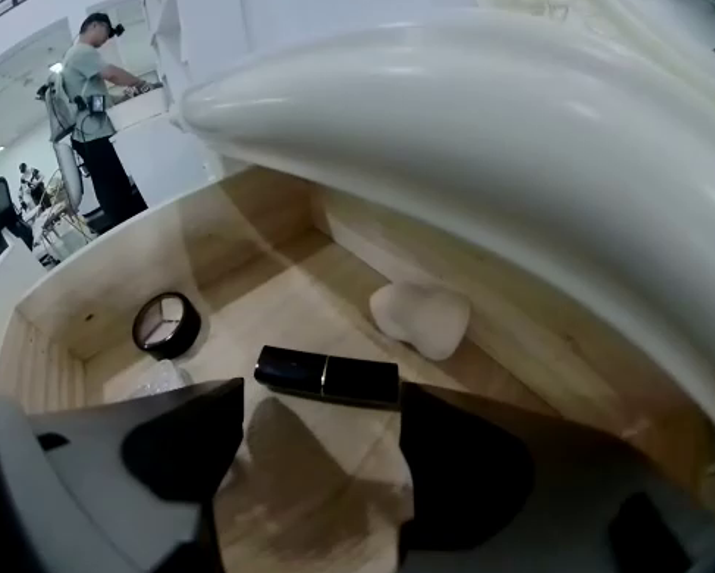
Of pixel (263, 241) and the pale soft puff near (419, 319), which has the smaller depth? Use a full sentence. Answer: Out of pixel (263, 241) and the pale soft puff near (419, 319), closest to the camera is the pale soft puff near (419, 319).
How far is pixel (350, 341) from me, looking through this camera? Use a full sentence. Answer: From the lens, pixel (350, 341) is about 5.5 inches away.
I need to know: is the round black compact near (163, 325) over 3 inches from the camera? Reply YES or NO. Answer: YES.
